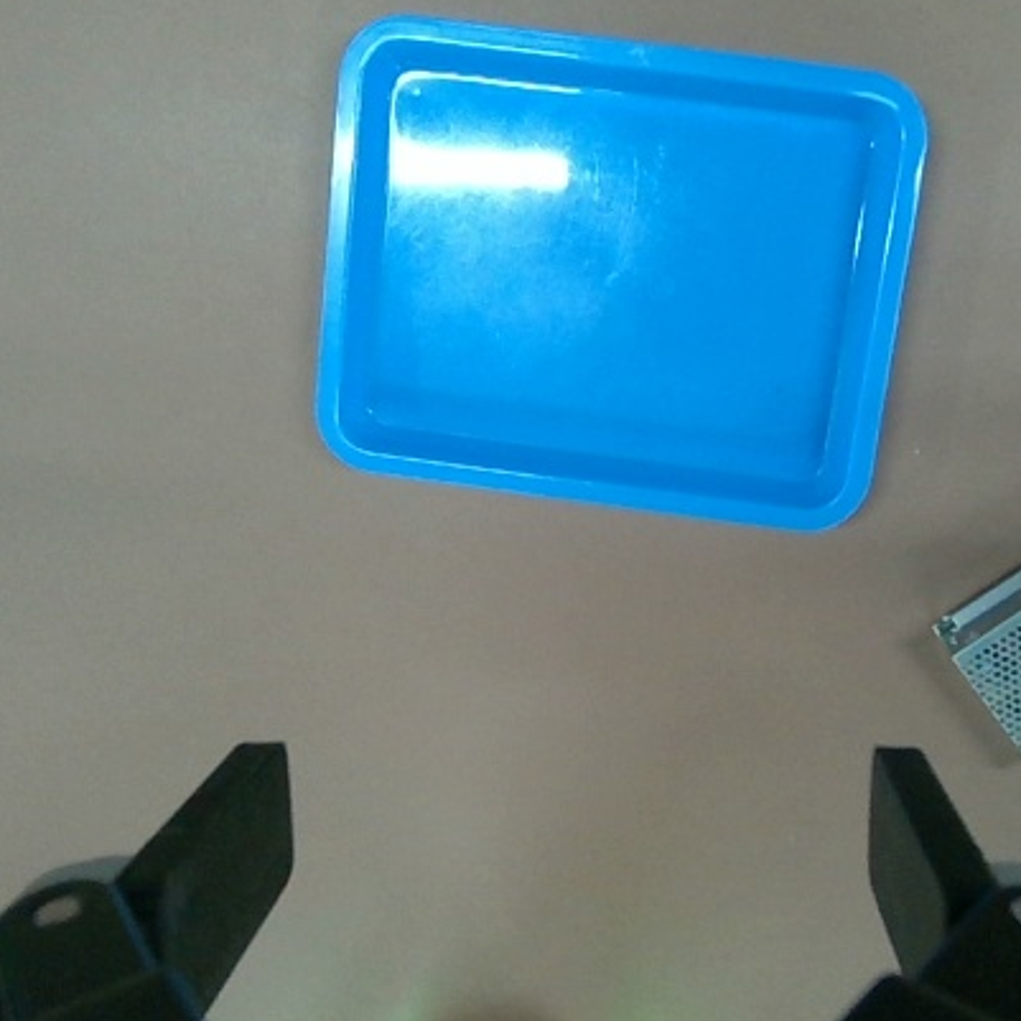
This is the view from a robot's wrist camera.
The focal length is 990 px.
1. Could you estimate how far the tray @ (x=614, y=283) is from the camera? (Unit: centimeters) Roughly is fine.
60
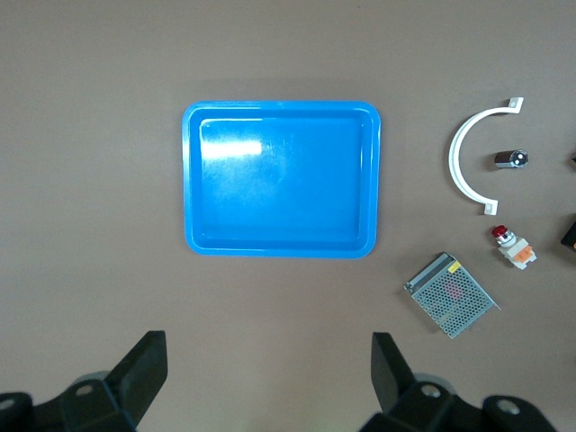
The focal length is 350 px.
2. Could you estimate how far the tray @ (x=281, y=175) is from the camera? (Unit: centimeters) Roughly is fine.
62
